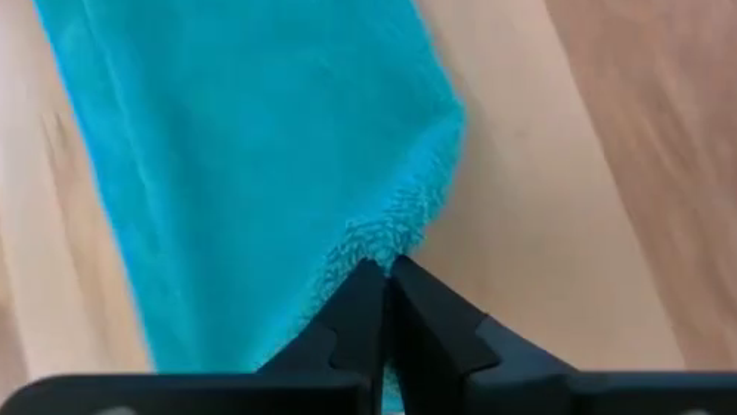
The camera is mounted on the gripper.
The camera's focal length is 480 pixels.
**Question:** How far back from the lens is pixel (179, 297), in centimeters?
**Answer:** Close to 18.6 cm.

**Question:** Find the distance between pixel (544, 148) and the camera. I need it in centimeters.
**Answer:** The depth is 15.1 cm.

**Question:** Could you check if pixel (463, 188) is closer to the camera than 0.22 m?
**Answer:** yes

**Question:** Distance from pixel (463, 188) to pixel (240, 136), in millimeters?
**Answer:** It comes to 84 mm.

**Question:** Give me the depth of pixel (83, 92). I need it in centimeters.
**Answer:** Approximately 20.2 cm.

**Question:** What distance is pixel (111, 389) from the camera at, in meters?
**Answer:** Looks like 0.034 m.

